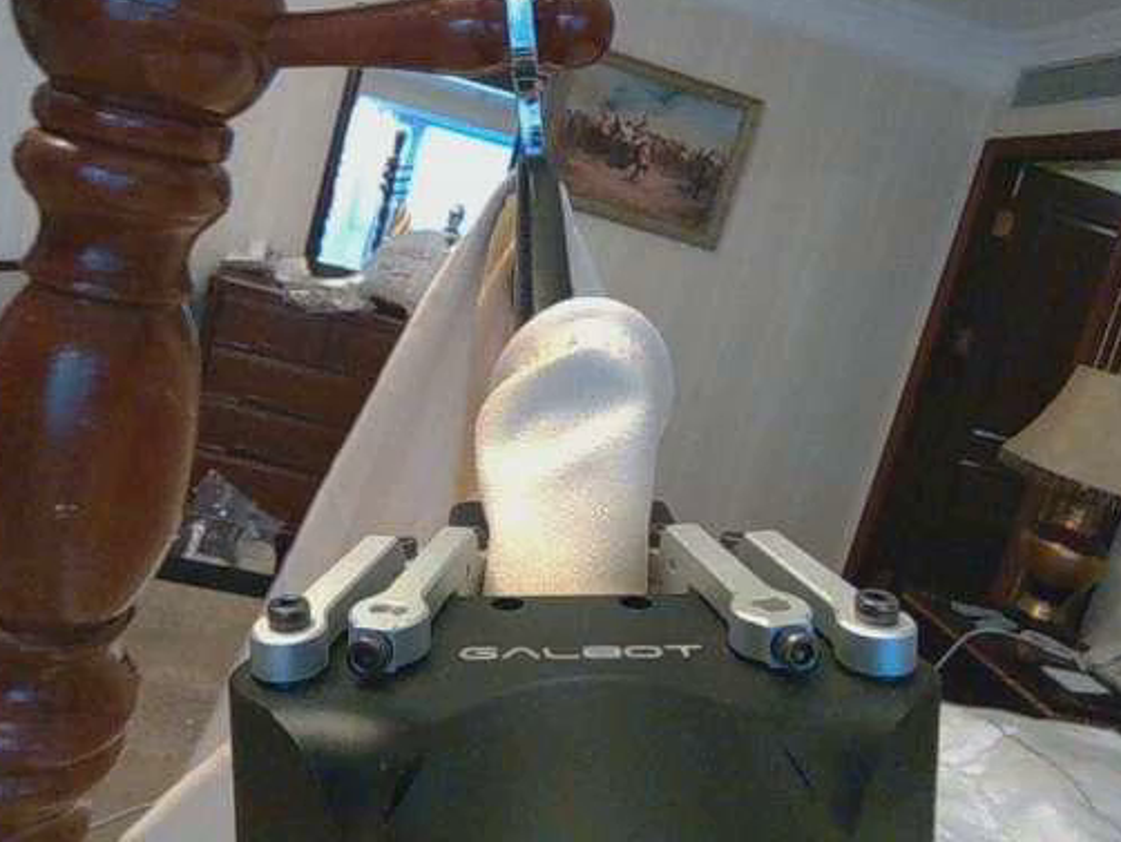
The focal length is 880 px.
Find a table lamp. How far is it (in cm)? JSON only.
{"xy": [1099, 450], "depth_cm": 227.9}
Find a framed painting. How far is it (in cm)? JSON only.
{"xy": [648, 139], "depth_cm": 341.6}
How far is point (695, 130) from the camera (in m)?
3.44
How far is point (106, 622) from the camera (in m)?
0.33
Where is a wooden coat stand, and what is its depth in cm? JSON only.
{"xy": [148, 3], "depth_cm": 26.5}
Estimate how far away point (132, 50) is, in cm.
26.7
